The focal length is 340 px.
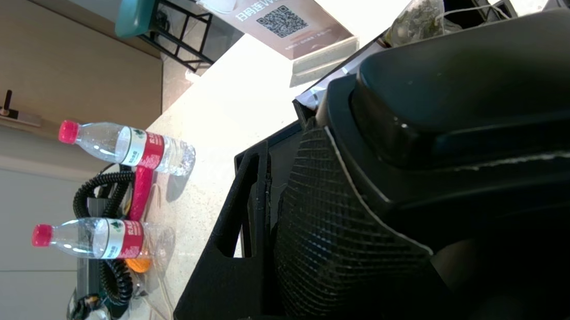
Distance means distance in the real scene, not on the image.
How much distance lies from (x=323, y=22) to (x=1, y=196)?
187.1cm

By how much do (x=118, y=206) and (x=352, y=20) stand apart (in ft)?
2.050

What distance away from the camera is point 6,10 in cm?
201.0

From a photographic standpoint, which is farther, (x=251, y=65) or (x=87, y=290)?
(x=87, y=290)

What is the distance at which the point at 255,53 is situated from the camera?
0.547 metres

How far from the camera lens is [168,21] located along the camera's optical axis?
8.572 feet

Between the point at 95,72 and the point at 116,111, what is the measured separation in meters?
0.308

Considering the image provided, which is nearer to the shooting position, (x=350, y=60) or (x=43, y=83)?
(x=350, y=60)

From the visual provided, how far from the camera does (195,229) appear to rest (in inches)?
21.71

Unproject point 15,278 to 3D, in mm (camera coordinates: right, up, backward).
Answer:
(-1239, -545, -1447)

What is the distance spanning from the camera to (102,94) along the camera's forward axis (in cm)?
230.1

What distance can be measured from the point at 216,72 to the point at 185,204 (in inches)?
9.81

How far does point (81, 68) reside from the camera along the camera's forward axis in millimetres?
2252

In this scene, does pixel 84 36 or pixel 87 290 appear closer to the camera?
pixel 87 290

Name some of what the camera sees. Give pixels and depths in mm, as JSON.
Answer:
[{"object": "tea bag", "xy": [419, 18], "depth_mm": 228}]

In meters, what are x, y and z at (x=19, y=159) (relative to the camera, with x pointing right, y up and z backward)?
(-1.503, 0.004, -1.810)

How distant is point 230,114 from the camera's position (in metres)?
0.556

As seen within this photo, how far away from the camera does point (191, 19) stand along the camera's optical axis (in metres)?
2.422
